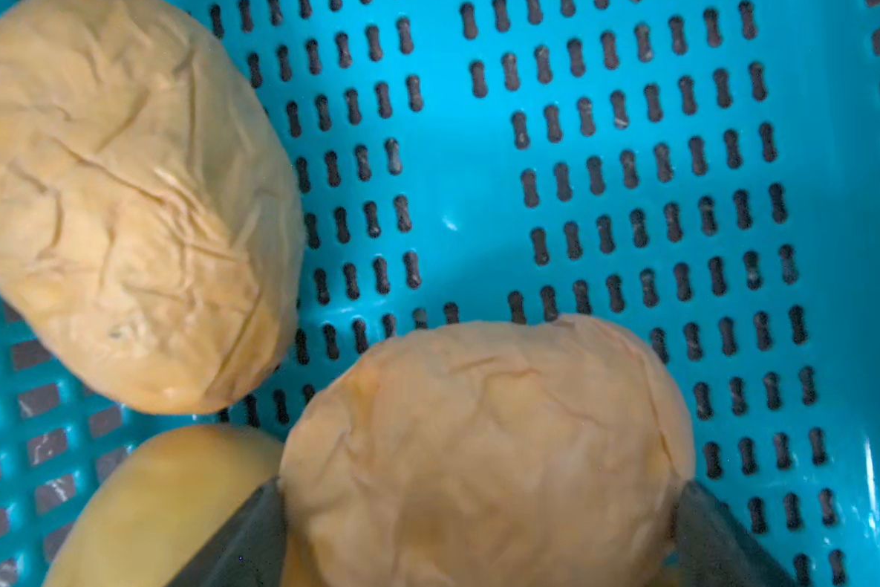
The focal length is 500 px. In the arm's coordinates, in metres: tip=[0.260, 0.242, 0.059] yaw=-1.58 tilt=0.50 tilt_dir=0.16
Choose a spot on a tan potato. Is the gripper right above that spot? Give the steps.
Tan potato: pixel (469, 426)
Spot straight below the gripper: (479, 509)
Error right in the picture ~ -0.001 m
Error up in the picture ~ 0.017 m
Picture right, in the arm's axes = (cos(yaw), sin(yaw)) = (cos(-1.58), sin(-1.58)) = (-0.009, -1.000)
Picture up, in the arm's axes = (-sin(yaw), cos(yaw)) = (1.000, -0.009)
Move = error right * picture right + error up * picture up = -0.001 * (-0.009, -1.000) + 0.017 * (1.000, -0.009) = (0.017, 0.001) m
Goal = tip + move = (0.260, 0.242) + (0.017, 0.001) = (0.277, 0.243) m
Length of the move = sqrt(0.017**2 + 0.001**2) = 0.017 m
Lined up (within 0.02 m)? 0.017 < 0.02, so yes
